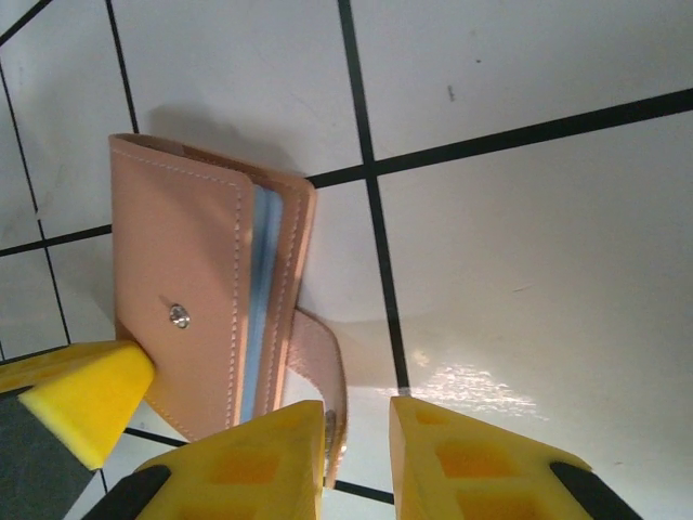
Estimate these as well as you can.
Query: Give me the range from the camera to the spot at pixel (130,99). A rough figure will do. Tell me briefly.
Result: Roughly 164 millimeters.
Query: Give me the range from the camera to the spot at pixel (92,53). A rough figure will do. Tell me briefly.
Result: Roughly 171 millimeters.
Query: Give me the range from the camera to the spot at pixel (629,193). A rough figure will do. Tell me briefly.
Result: Roughly 85 millimeters.
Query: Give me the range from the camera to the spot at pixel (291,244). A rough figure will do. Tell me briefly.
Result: Roughly 129 millimeters.
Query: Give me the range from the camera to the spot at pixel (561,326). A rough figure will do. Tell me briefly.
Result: Roughly 97 millimeters.
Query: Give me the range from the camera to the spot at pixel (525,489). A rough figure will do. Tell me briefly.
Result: Roughly 57 millimeters.
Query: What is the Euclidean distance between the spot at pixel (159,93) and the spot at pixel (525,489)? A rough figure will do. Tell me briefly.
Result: They're about 163 millimeters apart.
